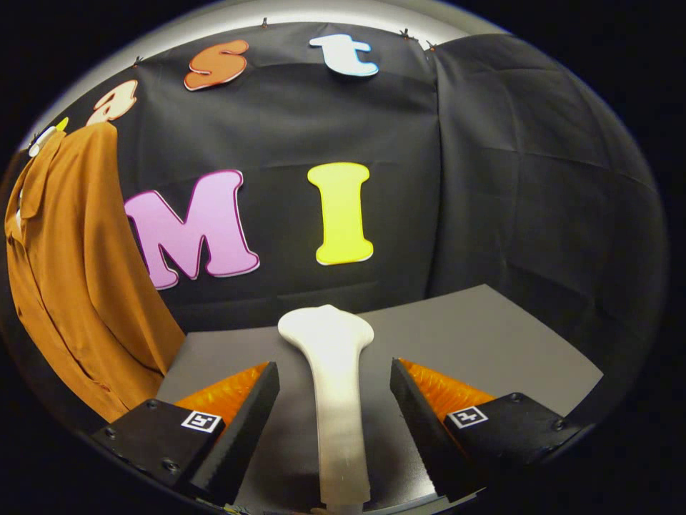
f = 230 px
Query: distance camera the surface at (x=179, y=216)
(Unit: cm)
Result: 48.9 cm.
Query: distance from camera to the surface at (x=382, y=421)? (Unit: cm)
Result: 15.5 cm.
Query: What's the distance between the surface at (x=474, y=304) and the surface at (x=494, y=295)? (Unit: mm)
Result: 50 mm.
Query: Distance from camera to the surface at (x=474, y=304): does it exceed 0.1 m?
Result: Yes.
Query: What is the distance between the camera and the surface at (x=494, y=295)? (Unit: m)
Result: 0.308 m.
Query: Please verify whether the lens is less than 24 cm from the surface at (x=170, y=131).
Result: No.
